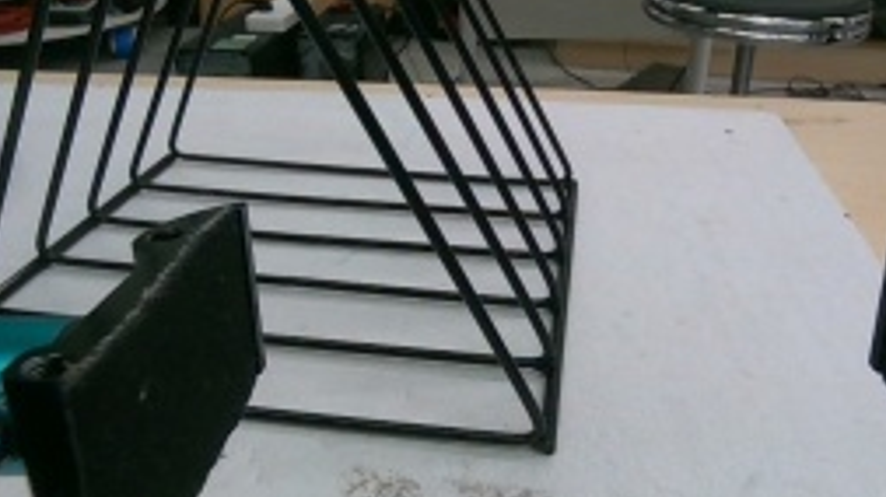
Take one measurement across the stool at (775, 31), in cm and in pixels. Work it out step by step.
Actual size ≈ 23.1 cm
Edges: (688, 31), (866, 31)
Apparent size = 866 − 688 = 178 px
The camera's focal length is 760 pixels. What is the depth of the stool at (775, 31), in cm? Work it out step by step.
Depth = focal length × actual size / apparent size = 760 × 23.1 / 178 = 98.6 cm
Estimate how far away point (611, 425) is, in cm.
20.7
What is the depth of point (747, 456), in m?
0.20
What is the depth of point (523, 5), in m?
1.84
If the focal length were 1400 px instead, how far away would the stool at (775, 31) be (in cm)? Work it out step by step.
Depth = focal length × actual size / apparent size = 1400 × 23.1 / 178 = 181.7 cm
